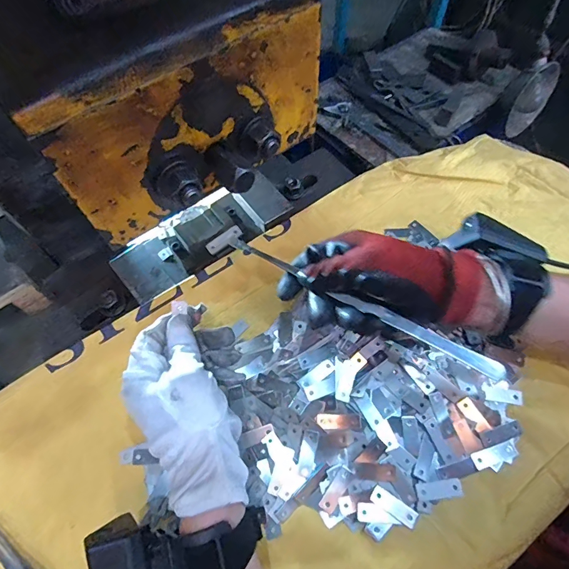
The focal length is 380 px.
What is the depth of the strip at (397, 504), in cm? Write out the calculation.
Opposite edges: (372, 490), (416, 522)
Real size: about 4.0 cm
Size in the image = sqrt((416 - 372)^2 + (522 - 490)^2) = 54 px
Distance from the camera = focal length * real size / size in the image = 380 * 4.0 / 54 = 28.1 cm
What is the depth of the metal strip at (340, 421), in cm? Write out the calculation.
Opposite edges: (315, 422), (360, 422)
Real size: about 3.7 cm
Size in the image = 360 - 315 = 45 px
Distance from the camera = focal length * real size / size in the image = 380 * 3.7 / 45 = 31.2 cm
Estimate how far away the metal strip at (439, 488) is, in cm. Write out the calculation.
Opposite edges: (416, 492), (462, 488)
Real size: about 3.5 cm
Size in the image = sqrt((462 - 416)^2 + (492 - 488)^2) = 46 px
Distance from the camera = focal length * real size / size in the image = 380 * 3.5 / 46 = 28.9 cm
